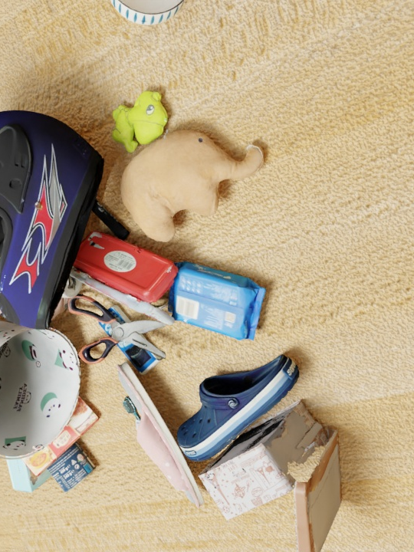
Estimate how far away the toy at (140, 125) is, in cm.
107.3
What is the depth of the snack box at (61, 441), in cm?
128.7
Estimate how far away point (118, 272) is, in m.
1.085
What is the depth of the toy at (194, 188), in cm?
103.6
